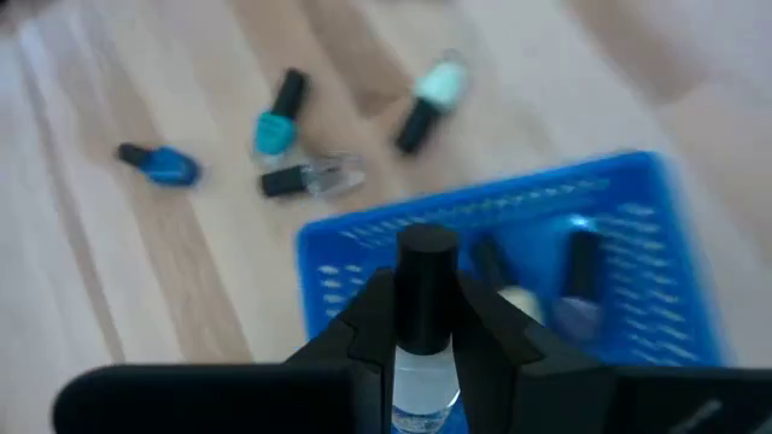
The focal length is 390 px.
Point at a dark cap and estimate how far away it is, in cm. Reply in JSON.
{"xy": [282, 182], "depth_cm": 22.9}
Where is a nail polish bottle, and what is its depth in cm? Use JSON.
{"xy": [167, 166], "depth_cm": 24.9}
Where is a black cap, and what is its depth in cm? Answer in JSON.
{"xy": [425, 275], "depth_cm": 8.4}
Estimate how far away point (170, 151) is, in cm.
25.1
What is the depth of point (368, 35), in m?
0.246
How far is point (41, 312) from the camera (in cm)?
28.6
